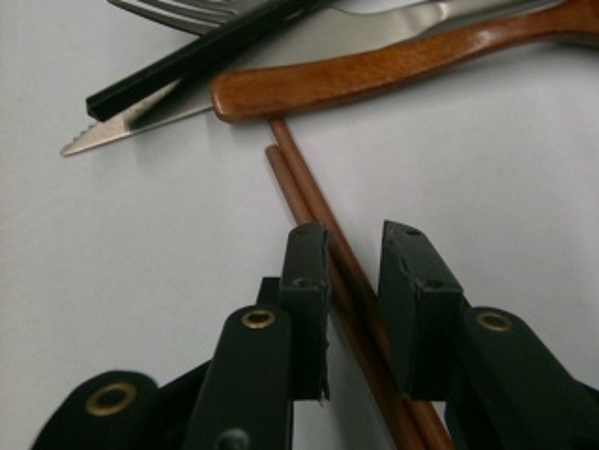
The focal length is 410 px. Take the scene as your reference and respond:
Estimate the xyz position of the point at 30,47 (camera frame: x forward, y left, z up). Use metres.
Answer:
(0.141, 0.092, 0.060)

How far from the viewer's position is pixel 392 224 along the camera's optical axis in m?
0.089

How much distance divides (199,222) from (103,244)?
28 millimetres

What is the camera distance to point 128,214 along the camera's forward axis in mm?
120

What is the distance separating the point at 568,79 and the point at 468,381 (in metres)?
0.115

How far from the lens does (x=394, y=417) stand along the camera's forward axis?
86 millimetres

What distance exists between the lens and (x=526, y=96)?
0.415 feet

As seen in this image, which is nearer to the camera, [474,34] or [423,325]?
[423,325]

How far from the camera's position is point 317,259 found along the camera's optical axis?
0.076 metres

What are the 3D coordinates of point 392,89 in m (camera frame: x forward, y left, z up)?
(0.128, -0.029, 0.043)

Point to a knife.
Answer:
(116, 126)

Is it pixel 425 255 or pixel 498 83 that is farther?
pixel 498 83

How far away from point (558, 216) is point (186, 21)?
12.5cm

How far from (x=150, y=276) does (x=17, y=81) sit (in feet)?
0.275

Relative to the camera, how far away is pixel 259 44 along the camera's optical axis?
13.2 centimetres

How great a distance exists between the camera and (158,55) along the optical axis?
13.7cm

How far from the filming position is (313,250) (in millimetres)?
80
